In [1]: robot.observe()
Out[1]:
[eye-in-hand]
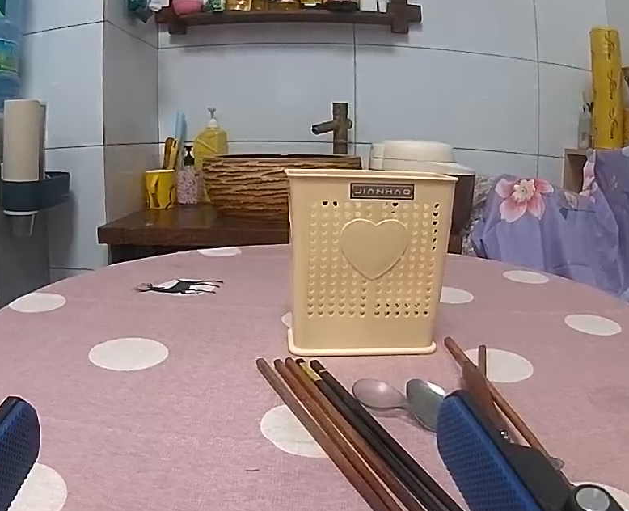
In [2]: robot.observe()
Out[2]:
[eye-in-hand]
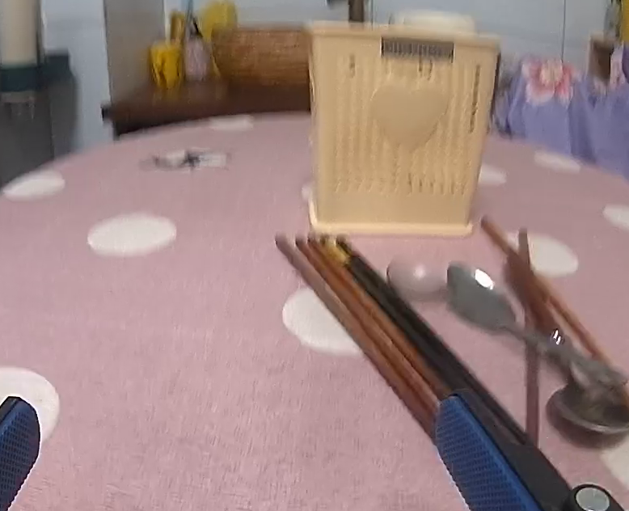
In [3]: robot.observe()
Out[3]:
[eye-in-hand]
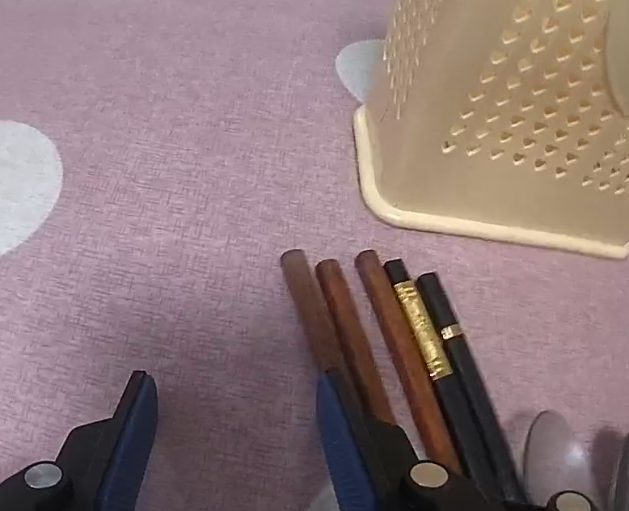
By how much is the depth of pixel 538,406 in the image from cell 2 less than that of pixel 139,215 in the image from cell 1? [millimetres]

959

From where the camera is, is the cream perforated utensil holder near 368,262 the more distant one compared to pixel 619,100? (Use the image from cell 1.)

No

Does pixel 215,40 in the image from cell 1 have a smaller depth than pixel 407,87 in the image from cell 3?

No

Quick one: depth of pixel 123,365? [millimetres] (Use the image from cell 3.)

125

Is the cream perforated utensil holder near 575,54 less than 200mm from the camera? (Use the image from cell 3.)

Yes

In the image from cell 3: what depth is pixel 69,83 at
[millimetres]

182

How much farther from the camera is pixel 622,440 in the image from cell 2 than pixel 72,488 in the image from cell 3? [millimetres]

122

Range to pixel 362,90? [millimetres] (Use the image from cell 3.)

213

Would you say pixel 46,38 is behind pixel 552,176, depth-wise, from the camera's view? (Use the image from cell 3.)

Yes

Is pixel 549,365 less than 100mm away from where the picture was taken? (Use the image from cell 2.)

No

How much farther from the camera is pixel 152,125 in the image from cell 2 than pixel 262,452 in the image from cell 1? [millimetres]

695

